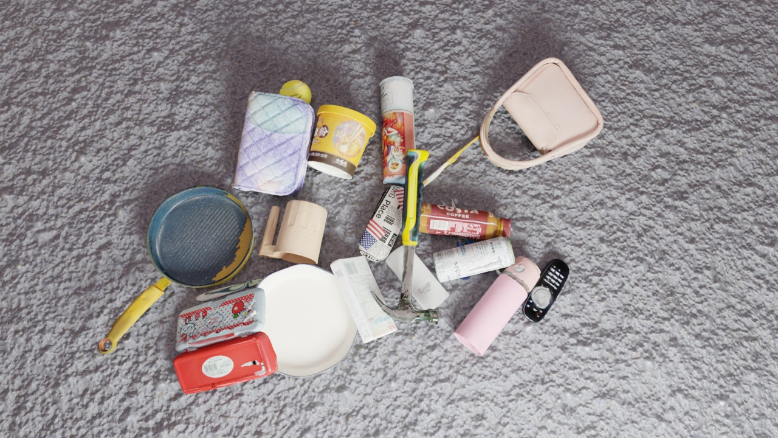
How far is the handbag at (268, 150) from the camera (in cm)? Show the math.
Edge pixels: (283, 95), (266, 193)
Physical size parallel to the image plane ≈ 19.4 cm
Apparent size = √((283 − 266)² + (193 − 95)²) = 99 px
Focal length ≈ 560 px
Depth = focal length × physical size ÷ apparent size = 560 × 19.4 ÷ 99 = 109.7 cm
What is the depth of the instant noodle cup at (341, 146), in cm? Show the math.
Edge pixels: (351, 109), (328, 174)
Physical size parallel to the image plane ≈ 13.6 cm
Apparent size = √((351 − 328)² + (174 − 109)²) = 69 px
Depth = focal length × physical size ÷ apparent size = 560 × 13.6 ÷ 69 = 110.4 cm
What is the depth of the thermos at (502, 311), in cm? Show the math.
Edge pixels: (531, 261), (465, 346)
Physical size parallel to the image plane ≈ 20.5 cm
Apparent size = √((531 − 465)² + (346 − 261)²) = 108 px
Depth = focal length × physical size ÷ apparent size = 560 × 20.5 ÷ 108 = 106.3 cm
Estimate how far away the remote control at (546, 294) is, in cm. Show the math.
Edge pixels: (563, 261), (528, 319)
Physical size parallel to the image plane ≈ 13.1 cm
Apparent size = √((563 − 528)² + (319 − 261)²) = 68 px
Depth = focal length × physical size ÷ apparent size = 560 × 13.1 ÷ 68 = 107.9 cm
